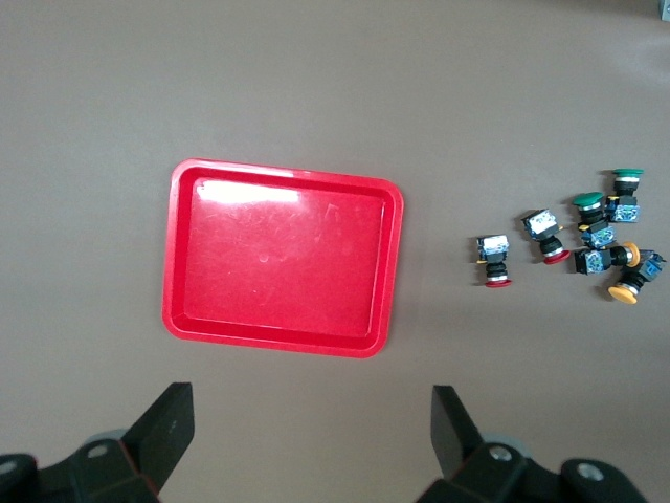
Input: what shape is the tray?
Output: it's a rectangle with rounded corners.
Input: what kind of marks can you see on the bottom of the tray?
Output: faint scratches and scuffs
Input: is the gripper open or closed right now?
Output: the gripper is open, with its two black fingers spread apart.
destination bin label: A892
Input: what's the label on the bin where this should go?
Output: A892
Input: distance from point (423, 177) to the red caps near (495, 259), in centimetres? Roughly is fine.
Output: 16cm.
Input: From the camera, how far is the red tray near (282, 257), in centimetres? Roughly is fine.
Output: 62cm.
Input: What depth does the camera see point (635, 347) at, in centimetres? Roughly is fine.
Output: 64cm.
